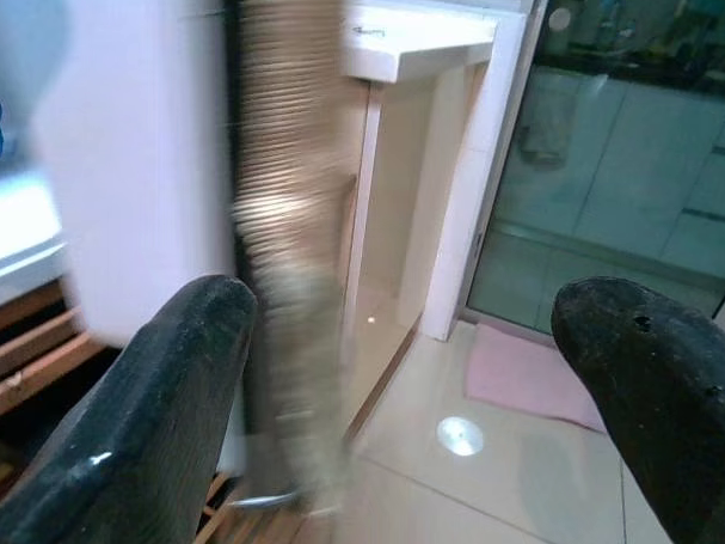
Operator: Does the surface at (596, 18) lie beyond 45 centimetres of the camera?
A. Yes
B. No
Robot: A. Yes
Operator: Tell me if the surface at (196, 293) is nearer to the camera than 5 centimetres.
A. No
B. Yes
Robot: A. No
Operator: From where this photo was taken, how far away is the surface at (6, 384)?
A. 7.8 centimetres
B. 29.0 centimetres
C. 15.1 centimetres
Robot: B. 29.0 centimetres
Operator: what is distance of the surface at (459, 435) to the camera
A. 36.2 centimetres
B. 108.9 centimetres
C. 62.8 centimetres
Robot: B. 108.9 centimetres
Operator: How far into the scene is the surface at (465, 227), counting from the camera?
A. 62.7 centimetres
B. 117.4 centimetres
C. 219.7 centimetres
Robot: B. 117.4 centimetres
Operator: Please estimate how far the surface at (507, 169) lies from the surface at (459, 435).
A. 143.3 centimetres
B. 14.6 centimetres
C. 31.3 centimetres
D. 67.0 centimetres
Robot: D. 67.0 centimetres
